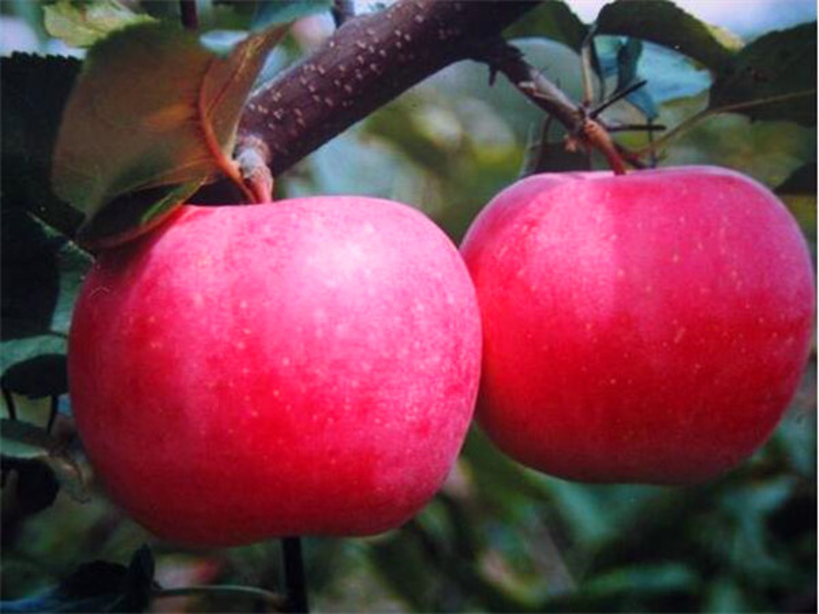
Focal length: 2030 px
- object width the green leaf with brown edge @ column 150, row 127 (inches): 1.5
- breadth of the ripe red apple @ column 277, row 369 (inches): 3.2
- the green leaf with brown edge @ column 150, row 127 → the apple stem @ column 255, row 169 length (inches): 1.2
